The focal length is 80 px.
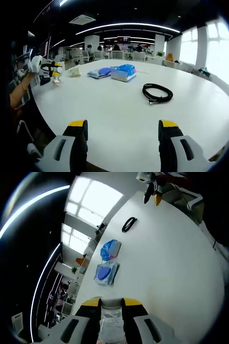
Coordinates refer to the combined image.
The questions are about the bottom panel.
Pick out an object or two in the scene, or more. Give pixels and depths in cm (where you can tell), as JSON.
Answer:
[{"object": "printed label", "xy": [113, 320]}, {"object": "coiled black cable", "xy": [129, 224]}, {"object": "white table", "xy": [168, 265], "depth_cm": 14.0}]

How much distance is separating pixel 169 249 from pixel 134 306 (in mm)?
162

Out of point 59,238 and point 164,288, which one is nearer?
point 164,288

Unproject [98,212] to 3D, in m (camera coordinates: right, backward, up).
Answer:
(-0.555, -2.373, 1.918)

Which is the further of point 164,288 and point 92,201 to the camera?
point 92,201

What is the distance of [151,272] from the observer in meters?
0.176

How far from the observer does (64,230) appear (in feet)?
11.207

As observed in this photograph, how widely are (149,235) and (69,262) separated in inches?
257.13

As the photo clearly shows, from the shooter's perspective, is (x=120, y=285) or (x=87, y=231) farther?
(x=87, y=231)

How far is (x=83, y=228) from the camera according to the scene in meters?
3.152

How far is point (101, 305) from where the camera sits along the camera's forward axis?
0.096 metres

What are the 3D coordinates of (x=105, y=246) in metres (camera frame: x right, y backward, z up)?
(-0.048, -0.435, 0.096)

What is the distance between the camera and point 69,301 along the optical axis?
276.6cm

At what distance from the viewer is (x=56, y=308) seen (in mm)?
2218

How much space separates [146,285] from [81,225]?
12.103ft

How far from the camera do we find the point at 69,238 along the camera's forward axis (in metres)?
3.871

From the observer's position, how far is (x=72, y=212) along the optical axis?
2.407 m

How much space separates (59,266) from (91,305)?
20.224 feet
